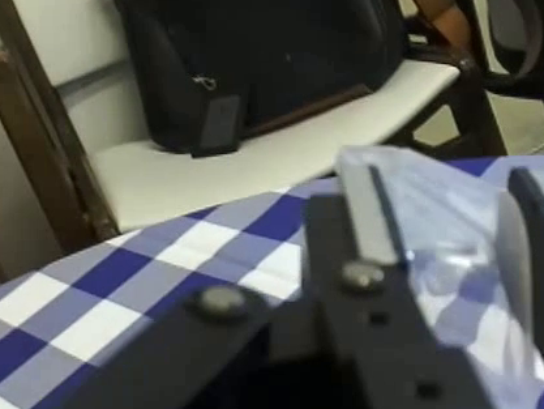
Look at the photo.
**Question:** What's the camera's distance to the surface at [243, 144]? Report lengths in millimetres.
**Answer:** Roughly 1134 mm.

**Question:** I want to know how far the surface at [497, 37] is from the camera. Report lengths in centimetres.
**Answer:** Roughly 129.8 cm.

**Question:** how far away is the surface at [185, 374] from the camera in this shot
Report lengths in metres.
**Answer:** Roughly 0.108 m.

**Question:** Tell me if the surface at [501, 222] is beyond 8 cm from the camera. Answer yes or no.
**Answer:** Yes.

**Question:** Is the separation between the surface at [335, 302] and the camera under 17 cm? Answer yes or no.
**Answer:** Yes.

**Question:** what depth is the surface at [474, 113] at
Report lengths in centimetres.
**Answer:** Roughly 114.2 cm.

